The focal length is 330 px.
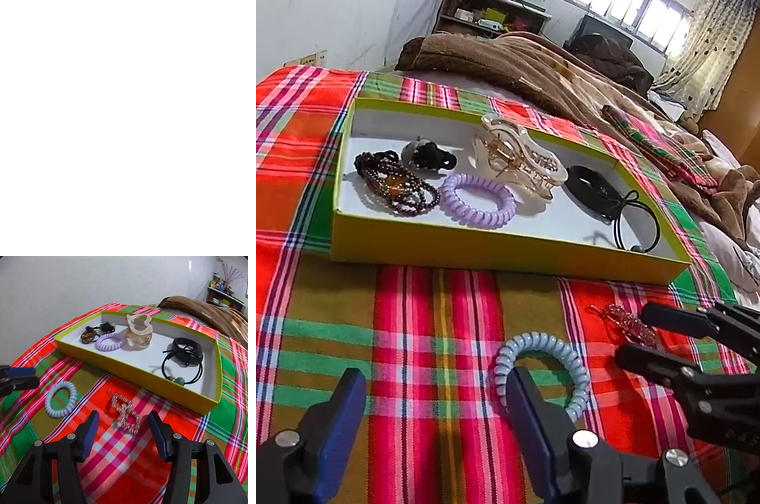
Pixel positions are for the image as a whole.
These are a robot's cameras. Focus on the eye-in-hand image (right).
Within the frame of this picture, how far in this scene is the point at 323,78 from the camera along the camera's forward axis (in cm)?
28.9

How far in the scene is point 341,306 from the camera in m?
0.137

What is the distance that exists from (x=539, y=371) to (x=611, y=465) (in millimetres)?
96

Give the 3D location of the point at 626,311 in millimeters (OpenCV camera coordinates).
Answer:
(88, 40, 225)

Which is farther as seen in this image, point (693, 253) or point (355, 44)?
point (355, 44)

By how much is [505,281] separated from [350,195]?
11.0 centimetres

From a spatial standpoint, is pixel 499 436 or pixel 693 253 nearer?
pixel 499 436

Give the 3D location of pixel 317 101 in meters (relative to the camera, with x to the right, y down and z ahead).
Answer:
(-0.169, -0.150, 0.249)

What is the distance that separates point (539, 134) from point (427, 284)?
0.201 metres

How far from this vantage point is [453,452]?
0.116 metres

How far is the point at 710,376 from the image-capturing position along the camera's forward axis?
0.487 ft

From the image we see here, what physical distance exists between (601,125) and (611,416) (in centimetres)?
65.6

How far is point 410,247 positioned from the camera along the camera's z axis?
0.157 meters

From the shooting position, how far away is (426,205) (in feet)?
0.654

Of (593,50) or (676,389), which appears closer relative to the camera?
(676,389)

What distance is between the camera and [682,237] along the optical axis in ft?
1.223

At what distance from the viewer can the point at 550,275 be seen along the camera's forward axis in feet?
0.684

